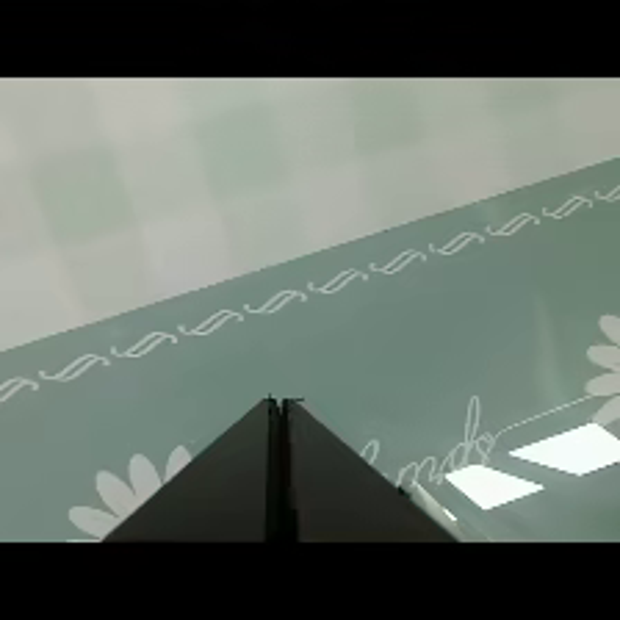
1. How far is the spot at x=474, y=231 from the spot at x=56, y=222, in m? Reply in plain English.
A straight line from the spot at x=474, y=231 to the spot at x=56, y=222 would be 0.216 meters long.
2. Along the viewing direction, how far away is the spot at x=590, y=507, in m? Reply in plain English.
Looking through the camera, the spot at x=590, y=507 is about 0.409 meters away.
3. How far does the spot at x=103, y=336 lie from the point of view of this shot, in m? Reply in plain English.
The camera sees the spot at x=103, y=336 at a depth of 0.324 meters.
